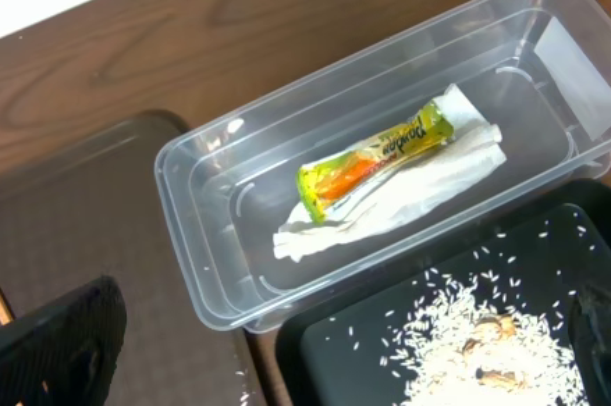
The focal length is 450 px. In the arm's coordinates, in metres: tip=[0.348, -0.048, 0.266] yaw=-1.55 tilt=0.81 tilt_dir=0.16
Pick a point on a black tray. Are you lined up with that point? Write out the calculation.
Black tray: at (322, 363)
Where the gripper would land if lowered vertically: (393, 327)
Gap right in the picture ≈ -0.056 m
Gap up in the picture ≈ -0.026 m
Picture right, in the arm's axes = (cos(yaw), sin(yaw)) = (cos(-1.55), sin(-1.55)) = (0.021, -1.000)
Picture up, in the arm's axes = (-sin(yaw), cos(yaw)) = (1.000, 0.021)
Move = gap right × picture right + gap up × picture up = -0.056 × (0.021, -1.000) + (-0.026) × (1.000, 0.021) = (-0.027, 0.055) m
New position = tip + move = (0.348, -0.048) + (-0.027, 0.055) = (0.321, 0.007) m
Distance to move = √((-0.027)² + 0.055²) = 0.061 m
Lined up (within 0.02 m)? 0.061 ≥ 0.02, so no
